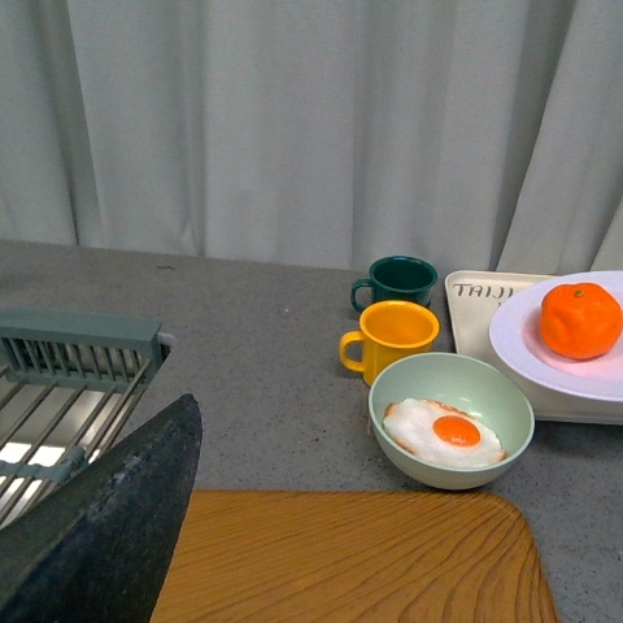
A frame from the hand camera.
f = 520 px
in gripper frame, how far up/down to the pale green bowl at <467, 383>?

Down by 22.1 cm.

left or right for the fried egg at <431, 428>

Right.

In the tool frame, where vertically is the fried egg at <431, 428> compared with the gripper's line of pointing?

Down by 23.3 cm.

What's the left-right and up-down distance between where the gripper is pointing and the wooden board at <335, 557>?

Left by 3.1 cm / down by 25.4 cm.

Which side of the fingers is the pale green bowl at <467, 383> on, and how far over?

Right by 8.4 cm.

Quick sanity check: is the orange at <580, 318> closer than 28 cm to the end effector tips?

No.

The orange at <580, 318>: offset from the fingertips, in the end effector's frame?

Right by 17.6 cm / down by 15.5 cm / forward by 30.6 cm.

